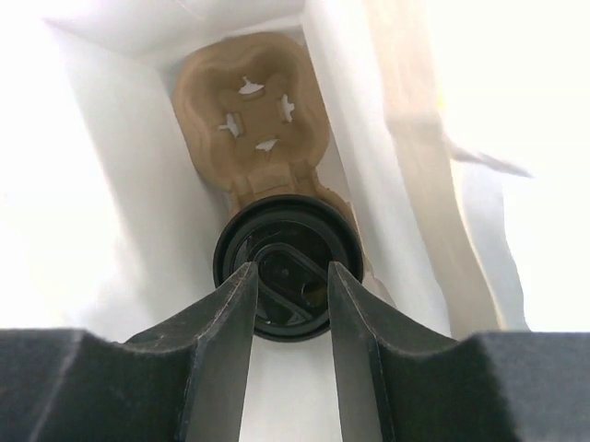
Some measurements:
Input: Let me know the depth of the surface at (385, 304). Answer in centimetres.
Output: Somewhere near 9.8 centimetres.
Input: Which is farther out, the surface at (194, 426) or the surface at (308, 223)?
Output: I'd go with the surface at (308, 223).
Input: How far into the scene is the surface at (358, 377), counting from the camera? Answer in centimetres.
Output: The camera is 7.7 centimetres from the surface at (358, 377).
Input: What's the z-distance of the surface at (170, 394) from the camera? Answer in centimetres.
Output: I'd say 5.4 centimetres.
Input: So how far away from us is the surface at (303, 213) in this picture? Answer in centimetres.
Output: 13.2 centimetres or so.
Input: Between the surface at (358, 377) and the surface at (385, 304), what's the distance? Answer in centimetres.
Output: roughly 2.6 centimetres
